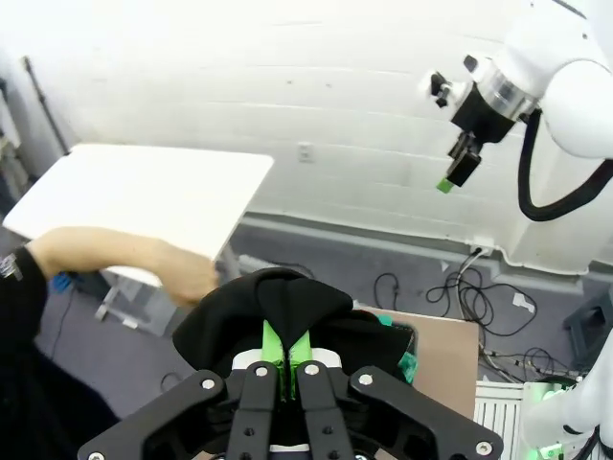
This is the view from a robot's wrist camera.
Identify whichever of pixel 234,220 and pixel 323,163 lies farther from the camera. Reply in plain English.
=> Comparing pixel 234,220 with pixel 323,163, the object at greater depth is pixel 323,163.
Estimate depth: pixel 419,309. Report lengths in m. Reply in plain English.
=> Along the camera's viewing axis, pixel 419,309 is 1.72 meters out.
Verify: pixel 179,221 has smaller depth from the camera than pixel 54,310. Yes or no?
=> Yes.
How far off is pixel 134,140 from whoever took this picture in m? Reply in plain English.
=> The camera depth at pixel 134,140 is 2.05 meters.
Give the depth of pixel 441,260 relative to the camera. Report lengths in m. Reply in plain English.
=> The distance from the camera to pixel 441,260 is 1.90 meters.
